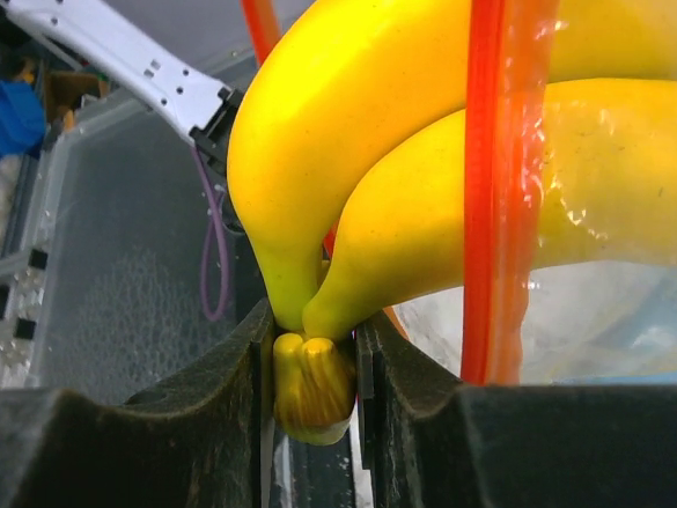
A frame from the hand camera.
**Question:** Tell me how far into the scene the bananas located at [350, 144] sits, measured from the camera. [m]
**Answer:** about 0.095 m

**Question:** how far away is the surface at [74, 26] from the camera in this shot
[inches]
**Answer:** about 15.6 in

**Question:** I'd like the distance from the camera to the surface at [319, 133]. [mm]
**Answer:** about 94 mm

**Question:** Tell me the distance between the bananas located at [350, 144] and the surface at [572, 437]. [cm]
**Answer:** about 7.4 cm

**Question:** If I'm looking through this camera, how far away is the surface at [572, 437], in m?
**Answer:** about 0.032 m

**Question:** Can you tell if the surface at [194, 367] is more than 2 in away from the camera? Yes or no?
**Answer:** yes

